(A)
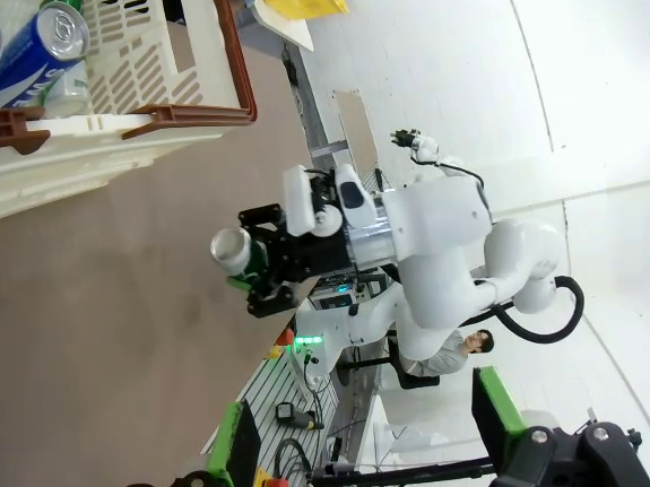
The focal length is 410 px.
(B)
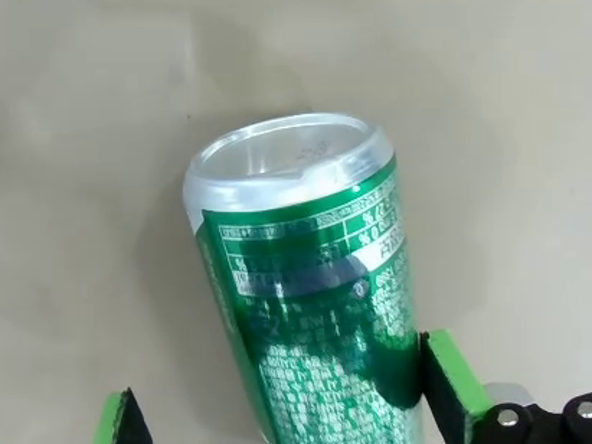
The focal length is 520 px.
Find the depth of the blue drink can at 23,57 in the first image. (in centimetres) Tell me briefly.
It's 20.2 cm away.

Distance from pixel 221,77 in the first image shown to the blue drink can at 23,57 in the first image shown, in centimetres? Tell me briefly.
~17.3 cm

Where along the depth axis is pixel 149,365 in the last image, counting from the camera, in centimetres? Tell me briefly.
It's roughly 17.6 cm from the lens.

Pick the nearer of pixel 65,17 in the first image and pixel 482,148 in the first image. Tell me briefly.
Pixel 65,17 in the first image is closer to the camera.

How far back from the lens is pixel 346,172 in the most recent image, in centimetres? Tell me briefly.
Somewhere near 10.8 cm.

